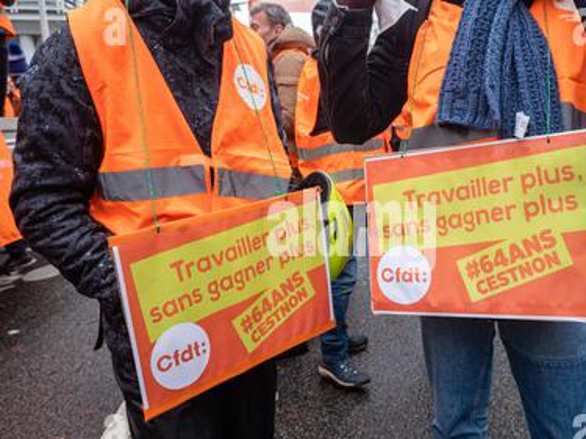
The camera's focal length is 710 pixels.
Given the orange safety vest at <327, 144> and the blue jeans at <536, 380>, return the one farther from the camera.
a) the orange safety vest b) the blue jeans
a
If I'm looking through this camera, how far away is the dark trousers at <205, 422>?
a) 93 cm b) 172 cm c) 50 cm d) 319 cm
b
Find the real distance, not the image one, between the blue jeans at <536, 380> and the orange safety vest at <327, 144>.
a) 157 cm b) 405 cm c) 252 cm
a
